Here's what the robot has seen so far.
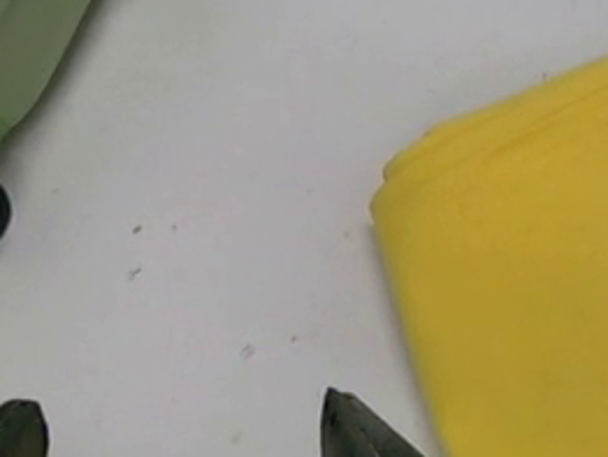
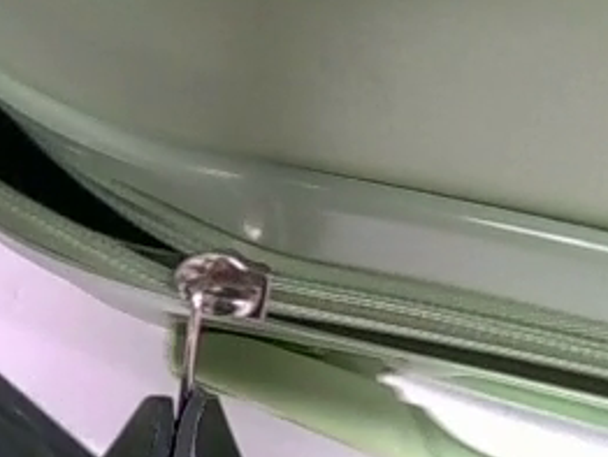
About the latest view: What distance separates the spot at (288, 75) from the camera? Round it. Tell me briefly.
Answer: Close to 0.11 metres.
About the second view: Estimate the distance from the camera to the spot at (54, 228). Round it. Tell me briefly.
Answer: 0.14 metres from the camera.
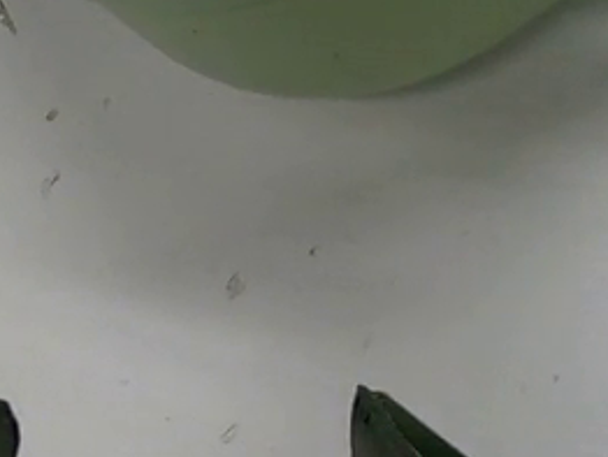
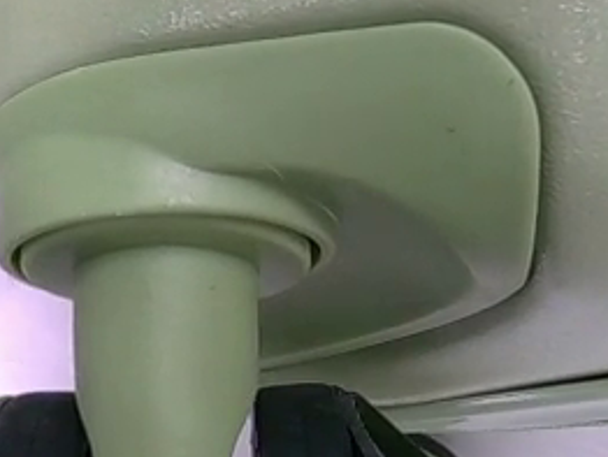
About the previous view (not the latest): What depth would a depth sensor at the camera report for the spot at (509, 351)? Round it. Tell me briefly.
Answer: Depth: 0.24 metres.
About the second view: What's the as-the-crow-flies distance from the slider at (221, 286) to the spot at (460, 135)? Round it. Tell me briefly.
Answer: Roughly 0.04 metres in a straight line.
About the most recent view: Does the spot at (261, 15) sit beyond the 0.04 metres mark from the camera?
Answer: yes
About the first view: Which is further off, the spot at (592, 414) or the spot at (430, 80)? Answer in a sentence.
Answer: The spot at (430, 80) is further.
